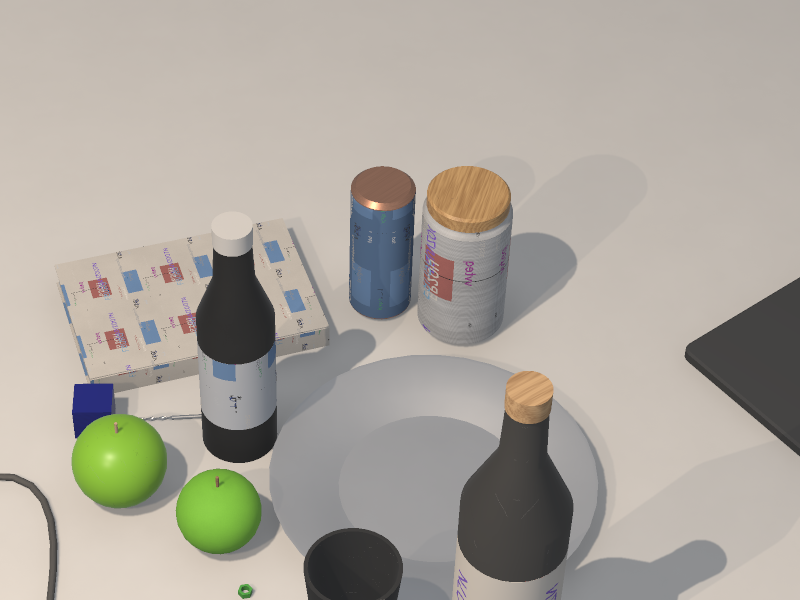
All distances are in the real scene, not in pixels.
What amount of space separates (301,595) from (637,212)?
20.45 inches

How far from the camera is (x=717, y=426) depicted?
1.678 m

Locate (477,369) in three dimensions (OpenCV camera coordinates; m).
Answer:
(0.064, 0.057, 1.690)

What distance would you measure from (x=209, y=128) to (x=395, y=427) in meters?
0.408

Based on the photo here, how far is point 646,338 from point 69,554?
20.47 inches

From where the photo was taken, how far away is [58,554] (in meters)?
1.566

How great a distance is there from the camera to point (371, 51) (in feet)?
6.585

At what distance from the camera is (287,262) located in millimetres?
1765

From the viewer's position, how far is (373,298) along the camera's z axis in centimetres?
172.9

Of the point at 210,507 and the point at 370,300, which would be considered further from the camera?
the point at 370,300

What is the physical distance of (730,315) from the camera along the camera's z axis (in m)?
1.767

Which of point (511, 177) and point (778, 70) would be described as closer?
point (511, 177)

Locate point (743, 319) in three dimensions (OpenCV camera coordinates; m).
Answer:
(0.292, 0.017, 1.748)

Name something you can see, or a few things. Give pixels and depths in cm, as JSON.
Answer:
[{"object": "plate", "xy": [408, 460], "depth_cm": 163.7}, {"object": "bottle", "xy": [236, 349], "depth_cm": 154.1}]

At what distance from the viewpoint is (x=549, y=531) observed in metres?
1.350

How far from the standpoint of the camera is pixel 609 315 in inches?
69.41

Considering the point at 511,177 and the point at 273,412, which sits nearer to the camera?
the point at 273,412

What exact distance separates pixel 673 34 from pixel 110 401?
0.731m
